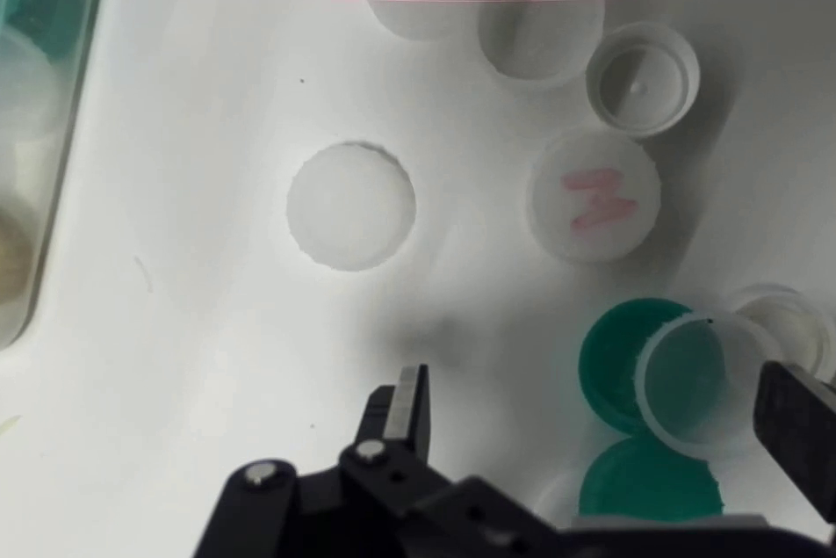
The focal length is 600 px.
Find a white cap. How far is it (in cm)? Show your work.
Pixel: (593, 183)
Endpoints: (528, 196), (659, 196)
Span in pixels = 659 − 528 = 131 px
Actual span ≈ 3.9 cm
Distance from the camera = focal length × actual span ÷ span in pixels = 600 × 3.9 ÷ 131 = 17.9 cm
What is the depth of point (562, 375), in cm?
18.8
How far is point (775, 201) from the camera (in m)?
0.177
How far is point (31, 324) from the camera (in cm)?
21.5
